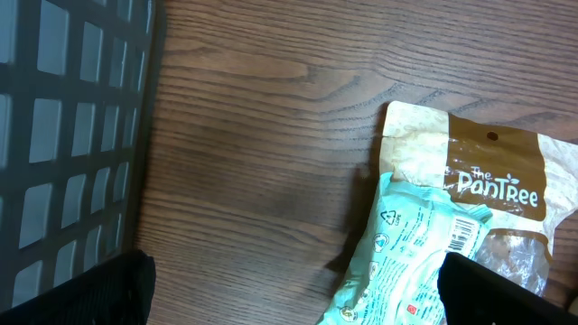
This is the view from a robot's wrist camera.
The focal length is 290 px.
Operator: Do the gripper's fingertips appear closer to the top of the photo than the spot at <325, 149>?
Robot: No.
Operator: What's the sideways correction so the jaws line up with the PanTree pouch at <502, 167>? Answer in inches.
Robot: The horizontal offset in the image from the tool tip to the PanTree pouch at <502, 167> is 5.7 in to the right.
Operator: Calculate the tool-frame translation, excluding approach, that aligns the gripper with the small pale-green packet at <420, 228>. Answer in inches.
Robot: The sideways and vertical offset from the gripper's axis to the small pale-green packet at <420, 228> is 3.2 in to the right and 1.7 in down.
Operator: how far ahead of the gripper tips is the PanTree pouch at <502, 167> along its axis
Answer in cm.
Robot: The forward distance from the fingertips along the tool axis to the PanTree pouch at <502, 167> is 10.4 cm.
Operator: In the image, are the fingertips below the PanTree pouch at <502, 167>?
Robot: Yes.
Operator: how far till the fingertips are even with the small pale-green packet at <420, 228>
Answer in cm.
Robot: Moving straight along its axis, the tool tip reaches the level of the small pale-green packet at <420, 228> after 7.4 cm.
